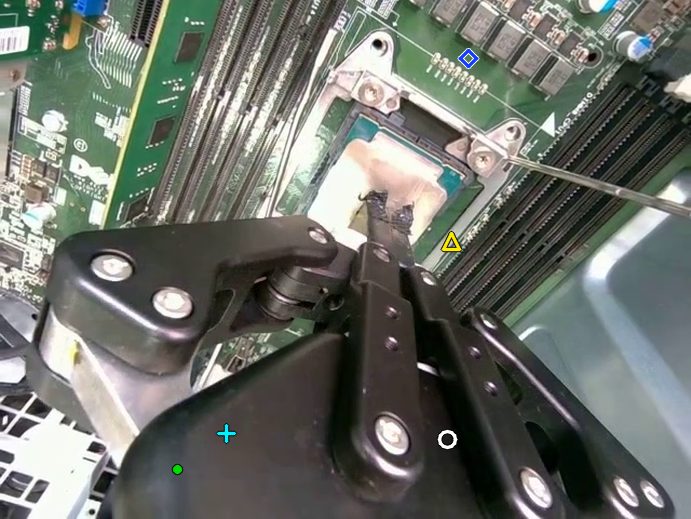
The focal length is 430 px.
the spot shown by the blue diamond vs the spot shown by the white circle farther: spot shown by the blue diamond
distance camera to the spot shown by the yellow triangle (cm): 17.7
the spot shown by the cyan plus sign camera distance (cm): 5.7
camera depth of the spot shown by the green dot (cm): 5.0
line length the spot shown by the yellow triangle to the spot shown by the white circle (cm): 11.1
